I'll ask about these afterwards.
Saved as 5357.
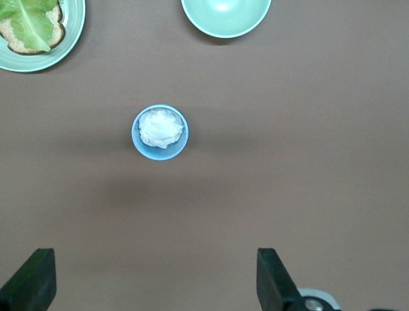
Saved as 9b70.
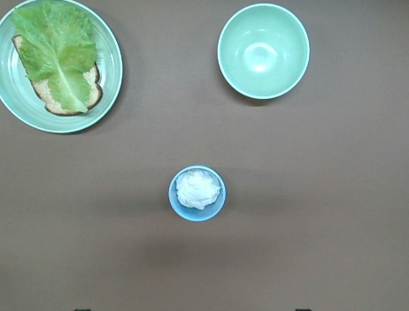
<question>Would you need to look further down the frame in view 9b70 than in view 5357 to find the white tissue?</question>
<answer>yes</answer>
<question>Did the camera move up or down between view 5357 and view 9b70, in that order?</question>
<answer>up</answer>
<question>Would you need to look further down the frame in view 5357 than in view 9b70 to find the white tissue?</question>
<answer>no</answer>
